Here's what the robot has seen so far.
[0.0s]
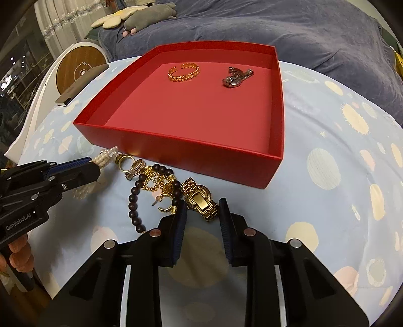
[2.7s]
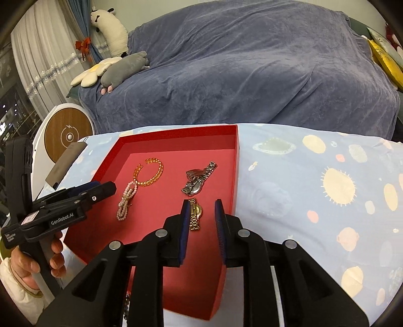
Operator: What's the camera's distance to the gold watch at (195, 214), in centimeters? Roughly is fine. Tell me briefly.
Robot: It's about 18 cm away.
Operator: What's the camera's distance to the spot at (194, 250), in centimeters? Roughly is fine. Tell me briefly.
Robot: Somewhere near 16 cm.
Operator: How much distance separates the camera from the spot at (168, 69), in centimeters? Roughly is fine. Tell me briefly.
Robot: Its depth is about 83 cm.
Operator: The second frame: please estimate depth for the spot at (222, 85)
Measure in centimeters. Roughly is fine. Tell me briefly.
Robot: Approximately 63 cm.
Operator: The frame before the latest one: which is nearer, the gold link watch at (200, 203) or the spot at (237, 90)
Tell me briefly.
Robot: The gold link watch at (200, 203), I think.
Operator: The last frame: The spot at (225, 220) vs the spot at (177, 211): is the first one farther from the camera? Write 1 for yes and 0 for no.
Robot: 0
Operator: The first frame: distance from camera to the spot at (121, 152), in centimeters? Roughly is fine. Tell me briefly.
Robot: It's about 17 cm away.
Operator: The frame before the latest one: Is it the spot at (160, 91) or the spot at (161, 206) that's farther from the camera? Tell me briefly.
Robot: The more distant is the spot at (160, 91).
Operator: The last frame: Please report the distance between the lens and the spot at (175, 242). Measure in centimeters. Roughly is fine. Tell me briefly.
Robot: Depth: 7 cm.
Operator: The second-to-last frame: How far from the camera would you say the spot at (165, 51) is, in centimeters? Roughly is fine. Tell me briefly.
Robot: The depth is 26 cm.
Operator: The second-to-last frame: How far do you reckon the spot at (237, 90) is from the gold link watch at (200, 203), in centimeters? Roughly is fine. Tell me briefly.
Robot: approx 16 cm
